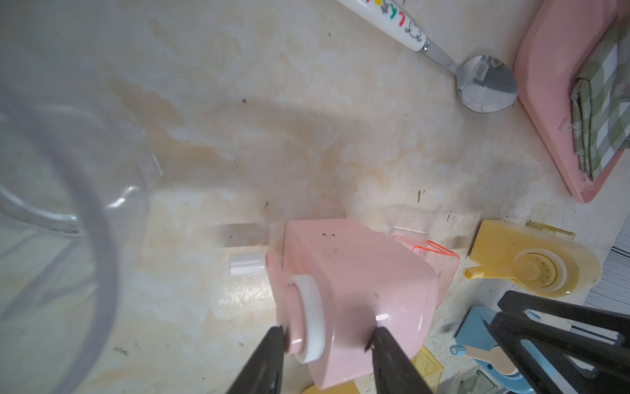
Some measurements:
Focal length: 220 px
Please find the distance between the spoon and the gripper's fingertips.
20.3 cm

